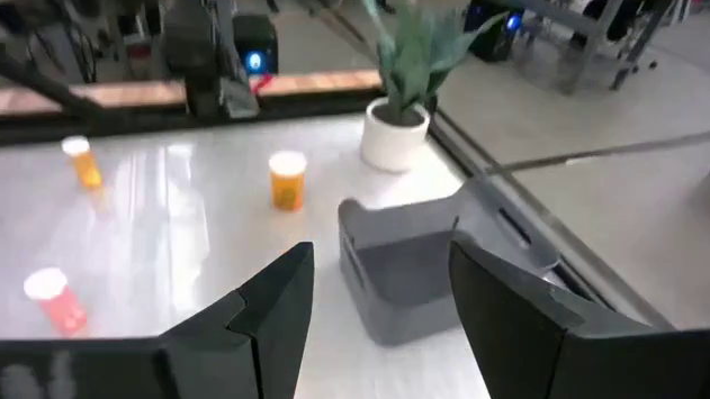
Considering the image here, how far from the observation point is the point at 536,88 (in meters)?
3.12

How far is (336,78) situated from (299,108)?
0.16 metres

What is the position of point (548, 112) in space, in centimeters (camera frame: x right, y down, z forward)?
(149.5, -66.8, 279.0)

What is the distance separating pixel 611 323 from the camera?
60mm

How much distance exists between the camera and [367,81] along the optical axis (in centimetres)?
76.6

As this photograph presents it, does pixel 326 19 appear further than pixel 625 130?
Yes

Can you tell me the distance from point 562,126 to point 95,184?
9.547ft

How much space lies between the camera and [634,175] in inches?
88.07

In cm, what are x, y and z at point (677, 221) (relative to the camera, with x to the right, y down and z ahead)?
(173.9, 12.2, 193.1)

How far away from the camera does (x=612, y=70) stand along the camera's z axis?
3.30m

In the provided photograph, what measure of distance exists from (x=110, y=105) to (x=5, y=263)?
319 millimetres

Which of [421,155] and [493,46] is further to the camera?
[493,46]

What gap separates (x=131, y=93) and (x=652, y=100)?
4009mm

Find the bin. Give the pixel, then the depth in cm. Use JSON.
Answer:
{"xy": [407, 273], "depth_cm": 41.7}

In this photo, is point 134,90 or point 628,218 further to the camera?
point 628,218

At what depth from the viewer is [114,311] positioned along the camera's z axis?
0.35 metres

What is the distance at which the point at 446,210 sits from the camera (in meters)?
0.45

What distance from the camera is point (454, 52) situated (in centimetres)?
45.0
